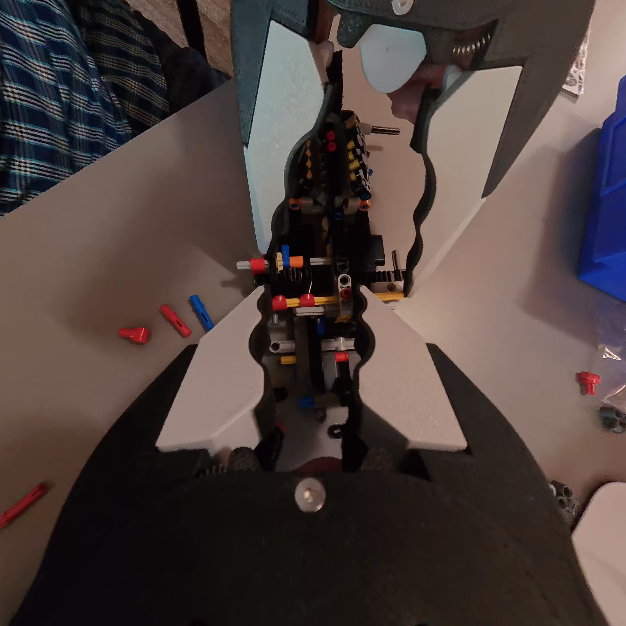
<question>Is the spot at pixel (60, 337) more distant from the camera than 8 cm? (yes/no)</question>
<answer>Yes</answer>
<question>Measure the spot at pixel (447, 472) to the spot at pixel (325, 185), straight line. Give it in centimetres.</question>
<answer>Around 15.8 cm.</answer>
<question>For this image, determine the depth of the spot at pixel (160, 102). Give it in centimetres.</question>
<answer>Maybe 26.4 cm.</answer>
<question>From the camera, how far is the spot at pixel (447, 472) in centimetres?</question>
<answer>Close to 5.7 cm.</answer>
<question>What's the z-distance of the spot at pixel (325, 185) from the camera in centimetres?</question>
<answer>The depth is 16.4 cm.</answer>
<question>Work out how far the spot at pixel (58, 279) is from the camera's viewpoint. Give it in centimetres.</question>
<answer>Maybe 15.6 cm.</answer>
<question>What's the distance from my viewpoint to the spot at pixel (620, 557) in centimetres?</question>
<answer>Maybe 16.1 cm.</answer>
